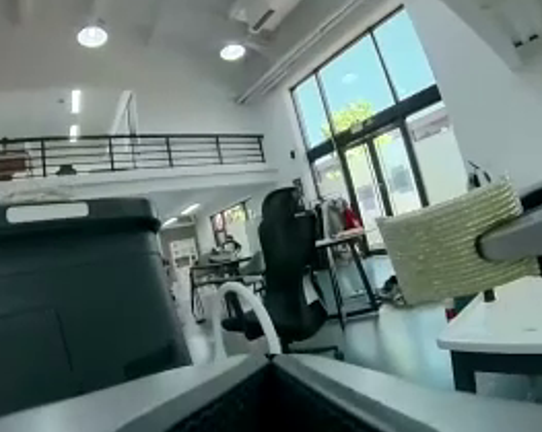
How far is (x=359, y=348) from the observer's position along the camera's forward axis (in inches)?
80.08

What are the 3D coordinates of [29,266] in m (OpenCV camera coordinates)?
(-0.370, 0.081, 0.408)

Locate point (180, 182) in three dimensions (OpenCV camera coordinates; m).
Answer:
(-1.857, -0.689, 6.188)

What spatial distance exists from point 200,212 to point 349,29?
15.541ft

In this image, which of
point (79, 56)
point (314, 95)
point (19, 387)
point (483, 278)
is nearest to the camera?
point (483, 278)

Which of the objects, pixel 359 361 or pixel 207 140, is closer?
pixel 359 361

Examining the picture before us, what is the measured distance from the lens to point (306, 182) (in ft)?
22.708

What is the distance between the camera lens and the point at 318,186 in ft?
22.151

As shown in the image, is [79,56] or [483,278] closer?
[483,278]

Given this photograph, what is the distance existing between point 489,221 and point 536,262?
0.051 meters

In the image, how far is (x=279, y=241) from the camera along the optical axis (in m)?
1.575

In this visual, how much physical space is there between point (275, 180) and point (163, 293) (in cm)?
705.9

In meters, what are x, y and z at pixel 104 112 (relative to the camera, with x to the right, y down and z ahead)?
(-3.257, -2.006, 5.438)

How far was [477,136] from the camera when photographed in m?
3.930

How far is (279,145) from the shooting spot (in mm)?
7241

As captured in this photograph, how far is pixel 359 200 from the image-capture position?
6.008m

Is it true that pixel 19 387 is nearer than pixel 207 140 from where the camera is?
Yes

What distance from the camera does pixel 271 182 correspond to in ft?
24.713

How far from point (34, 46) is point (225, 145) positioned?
171.65 inches

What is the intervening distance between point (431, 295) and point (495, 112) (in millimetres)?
4814

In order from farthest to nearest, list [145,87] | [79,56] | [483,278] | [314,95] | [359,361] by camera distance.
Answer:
[314,95], [145,87], [79,56], [359,361], [483,278]

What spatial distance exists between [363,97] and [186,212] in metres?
4.250

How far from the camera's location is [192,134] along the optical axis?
6.403m
